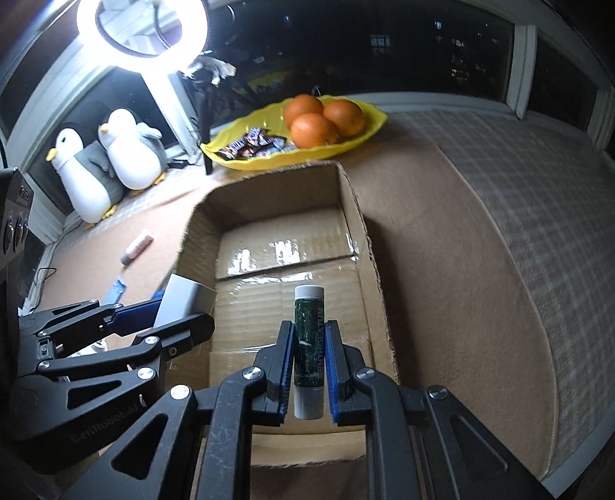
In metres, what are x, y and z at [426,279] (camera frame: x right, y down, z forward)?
(0.119, 0.012, 0.217)

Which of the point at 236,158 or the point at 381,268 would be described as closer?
the point at 381,268

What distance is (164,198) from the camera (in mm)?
385

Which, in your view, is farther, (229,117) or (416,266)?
(229,117)

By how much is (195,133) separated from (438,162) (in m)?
0.495

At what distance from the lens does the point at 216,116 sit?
0.440 m

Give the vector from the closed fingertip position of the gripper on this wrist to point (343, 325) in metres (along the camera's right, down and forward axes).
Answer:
(0.030, 0.016, 0.077)

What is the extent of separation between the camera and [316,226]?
0.266 m

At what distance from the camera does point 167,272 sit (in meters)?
0.286

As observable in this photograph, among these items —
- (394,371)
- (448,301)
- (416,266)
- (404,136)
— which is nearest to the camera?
(394,371)

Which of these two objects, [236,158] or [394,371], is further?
[236,158]

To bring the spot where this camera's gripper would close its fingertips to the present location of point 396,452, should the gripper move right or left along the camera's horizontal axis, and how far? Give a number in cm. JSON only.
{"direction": "right", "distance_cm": 2.1}

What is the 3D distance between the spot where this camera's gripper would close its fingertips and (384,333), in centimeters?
5.1

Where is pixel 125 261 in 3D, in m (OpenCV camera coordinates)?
(-0.305, -0.009, 0.308)

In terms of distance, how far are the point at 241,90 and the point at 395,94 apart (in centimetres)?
35.2

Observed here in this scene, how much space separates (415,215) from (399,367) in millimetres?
174

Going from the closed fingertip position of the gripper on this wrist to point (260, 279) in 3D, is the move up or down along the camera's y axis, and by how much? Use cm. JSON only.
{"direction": "up", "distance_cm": 2.3}

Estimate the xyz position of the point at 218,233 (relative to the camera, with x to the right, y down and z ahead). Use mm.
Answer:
(-112, -42, 281)

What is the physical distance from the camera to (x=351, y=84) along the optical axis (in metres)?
0.412

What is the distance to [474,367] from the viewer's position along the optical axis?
0.165 metres

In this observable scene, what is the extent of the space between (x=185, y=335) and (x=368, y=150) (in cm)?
35.5

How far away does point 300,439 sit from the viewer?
6.07 inches

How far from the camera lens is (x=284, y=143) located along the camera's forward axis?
346 millimetres

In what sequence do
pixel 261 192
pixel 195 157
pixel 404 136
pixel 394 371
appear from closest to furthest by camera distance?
pixel 394 371, pixel 261 192, pixel 404 136, pixel 195 157

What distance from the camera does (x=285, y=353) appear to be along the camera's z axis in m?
0.094

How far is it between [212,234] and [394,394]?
0.855ft

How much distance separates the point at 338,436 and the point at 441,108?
63.9 centimetres
